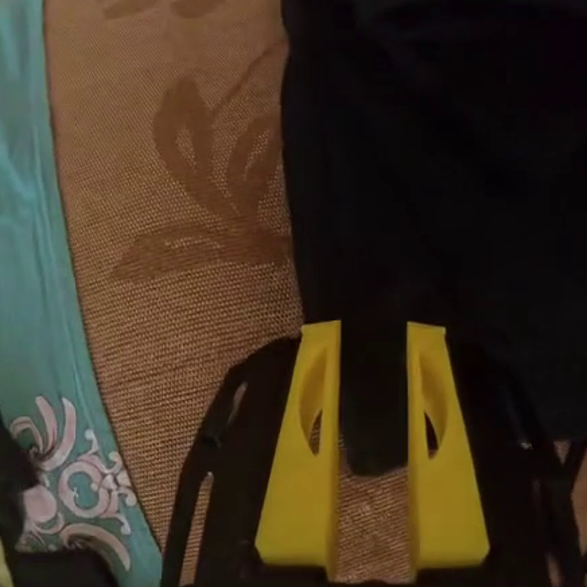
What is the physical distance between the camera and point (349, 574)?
0.180 m

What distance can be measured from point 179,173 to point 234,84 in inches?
2.75

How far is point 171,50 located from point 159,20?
0.038 m

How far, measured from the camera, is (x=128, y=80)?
237 millimetres

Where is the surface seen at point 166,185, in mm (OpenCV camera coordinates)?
(-77, -64, 222)

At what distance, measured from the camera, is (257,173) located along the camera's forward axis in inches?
8.68

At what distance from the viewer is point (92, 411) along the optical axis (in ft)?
0.666

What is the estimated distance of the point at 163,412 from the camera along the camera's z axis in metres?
0.201

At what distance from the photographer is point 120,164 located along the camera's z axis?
0.742 feet

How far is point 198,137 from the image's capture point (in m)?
0.226

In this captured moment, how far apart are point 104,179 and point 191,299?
0.326 feet

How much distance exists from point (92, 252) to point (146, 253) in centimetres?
3.7

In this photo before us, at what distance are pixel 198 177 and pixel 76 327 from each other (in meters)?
0.113

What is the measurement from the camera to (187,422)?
200 millimetres

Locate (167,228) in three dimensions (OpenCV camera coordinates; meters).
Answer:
(-0.073, -0.038, 0.217)

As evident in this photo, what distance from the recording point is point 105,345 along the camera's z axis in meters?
0.209

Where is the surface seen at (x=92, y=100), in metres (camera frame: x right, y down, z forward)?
(-0.146, -0.134, 0.236)

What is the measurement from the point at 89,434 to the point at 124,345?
0.057 m
